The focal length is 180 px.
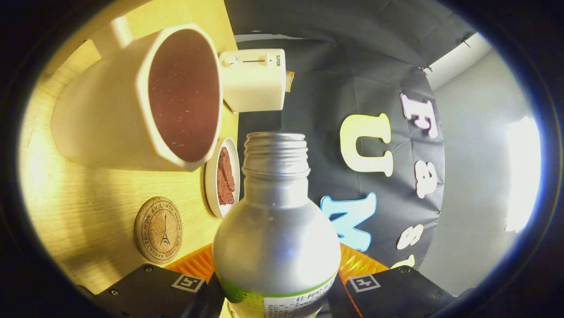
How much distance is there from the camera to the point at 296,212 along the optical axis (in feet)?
0.248

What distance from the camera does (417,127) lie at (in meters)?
0.827

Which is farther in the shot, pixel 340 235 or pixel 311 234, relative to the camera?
pixel 340 235

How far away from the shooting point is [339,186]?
728 mm

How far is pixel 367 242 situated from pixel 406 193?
0.366m

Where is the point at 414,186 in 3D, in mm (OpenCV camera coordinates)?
(745, 167, 785)

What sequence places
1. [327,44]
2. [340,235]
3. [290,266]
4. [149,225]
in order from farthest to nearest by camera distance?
[327,44] > [340,235] > [149,225] > [290,266]

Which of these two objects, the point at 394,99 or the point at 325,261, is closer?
the point at 325,261

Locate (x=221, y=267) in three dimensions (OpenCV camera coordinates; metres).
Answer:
(-0.029, 0.059, 0.067)

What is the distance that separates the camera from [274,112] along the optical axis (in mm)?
722

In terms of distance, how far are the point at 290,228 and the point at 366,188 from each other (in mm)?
786

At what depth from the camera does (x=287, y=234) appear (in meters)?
0.067

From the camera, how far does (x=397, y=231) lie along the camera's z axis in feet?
2.457

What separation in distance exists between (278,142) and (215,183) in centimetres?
27.2

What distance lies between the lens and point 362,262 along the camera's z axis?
0.084 metres

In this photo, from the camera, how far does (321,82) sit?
2.516 ft

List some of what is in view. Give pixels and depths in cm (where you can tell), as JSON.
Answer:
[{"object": "small white plate", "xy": [212, 179], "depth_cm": 31.3}, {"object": "cream toaster", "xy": [253, 81], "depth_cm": 34.5}, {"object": "silver metal bottle", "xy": [276, 236], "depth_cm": 6.6}, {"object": "wooden table", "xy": [73, 198]}, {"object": "round cork coaster", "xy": [158, 229], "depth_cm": 15.2}, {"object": "cream mug", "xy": [105, 106]}]

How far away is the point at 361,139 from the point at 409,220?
618mm
